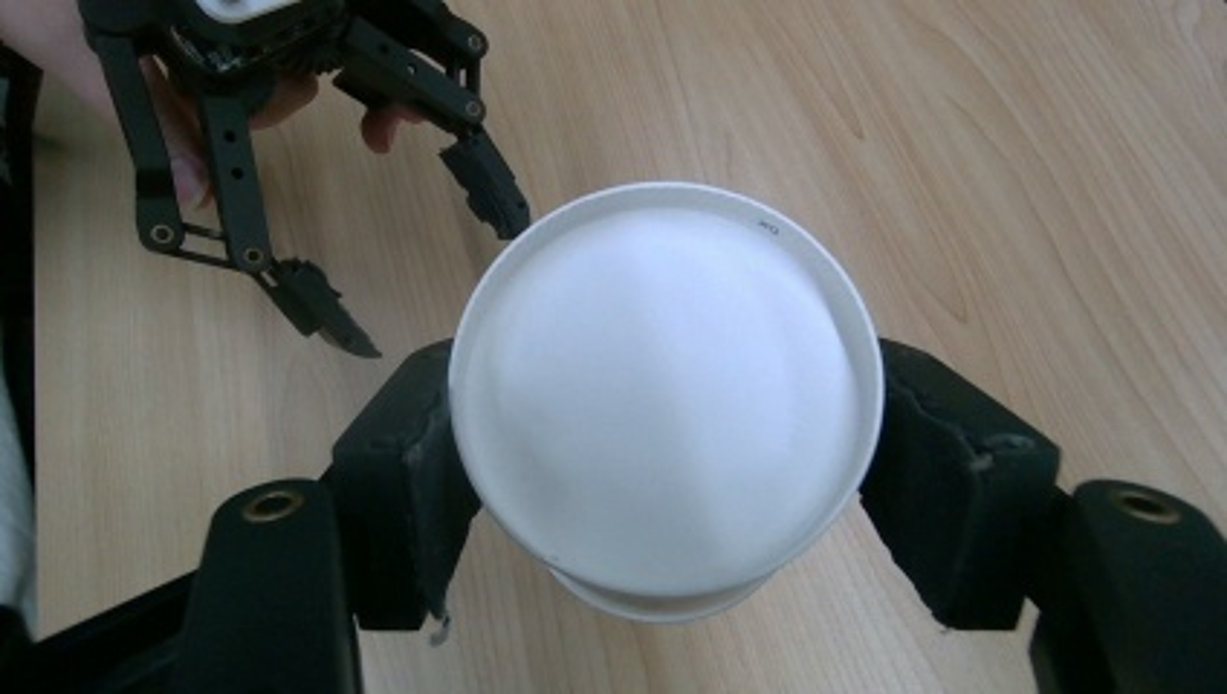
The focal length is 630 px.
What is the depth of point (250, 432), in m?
0.277
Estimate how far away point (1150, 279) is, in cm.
26.4
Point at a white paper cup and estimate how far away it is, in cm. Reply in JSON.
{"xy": [667, 374], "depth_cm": 7.8}
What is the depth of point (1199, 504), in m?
0.237
